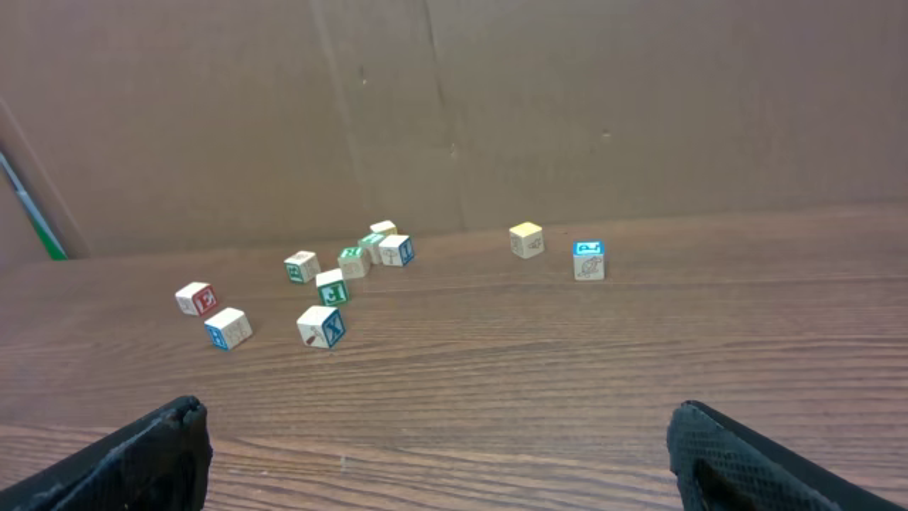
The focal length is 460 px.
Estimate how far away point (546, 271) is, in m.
0.514
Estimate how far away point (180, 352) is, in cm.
49.7
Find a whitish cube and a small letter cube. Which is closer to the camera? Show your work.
Whitish cube: pixel (528, 246), depth: about 54.2 cm
Small letter cube: pixel (229, 327), depth: about 47.6 cm
Depths: 47.6 < 54.2
Closer: small letter cube
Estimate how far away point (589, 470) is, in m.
0.285
